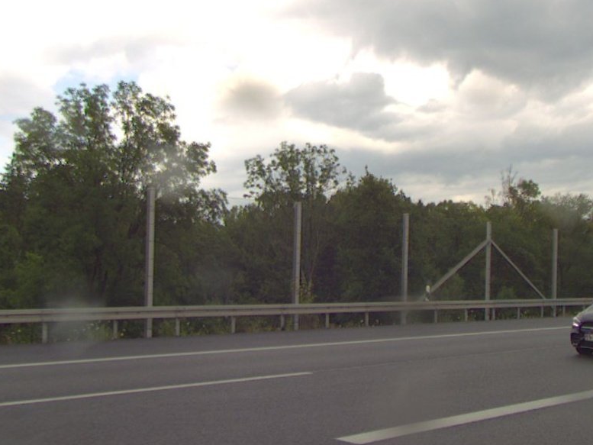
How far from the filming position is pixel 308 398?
9192 millimetres

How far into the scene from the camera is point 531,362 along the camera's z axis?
13381 mm

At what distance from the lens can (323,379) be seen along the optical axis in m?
10.9

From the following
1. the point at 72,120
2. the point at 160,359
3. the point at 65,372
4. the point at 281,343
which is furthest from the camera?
the point at 72,120

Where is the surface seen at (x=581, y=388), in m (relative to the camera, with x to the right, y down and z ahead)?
(3.88, 2.18, 10.43)

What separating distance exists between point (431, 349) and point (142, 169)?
32.1 meters

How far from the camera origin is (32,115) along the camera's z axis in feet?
149

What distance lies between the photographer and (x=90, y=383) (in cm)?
1019

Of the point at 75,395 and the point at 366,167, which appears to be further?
the point at 366,167

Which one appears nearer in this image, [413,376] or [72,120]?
[413,376]

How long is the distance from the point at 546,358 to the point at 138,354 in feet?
25.5

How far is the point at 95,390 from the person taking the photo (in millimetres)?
9396

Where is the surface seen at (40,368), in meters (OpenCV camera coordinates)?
(-4.16, 2.26, 11.94)

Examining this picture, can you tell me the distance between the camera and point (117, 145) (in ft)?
164

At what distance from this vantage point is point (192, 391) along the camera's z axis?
9454 mm

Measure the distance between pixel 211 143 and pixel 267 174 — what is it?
29870mm

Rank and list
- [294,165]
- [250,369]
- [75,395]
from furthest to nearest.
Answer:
1. [294,165]
2. [250,369]
3. [75,395]

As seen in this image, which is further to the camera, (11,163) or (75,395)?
(11,163)

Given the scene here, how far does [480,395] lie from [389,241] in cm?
5268

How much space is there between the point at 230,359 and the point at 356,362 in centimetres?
223

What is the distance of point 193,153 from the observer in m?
46.2

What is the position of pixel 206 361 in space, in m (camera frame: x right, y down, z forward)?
(-1.60, 2.36, 13.18)

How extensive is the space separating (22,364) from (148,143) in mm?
32806
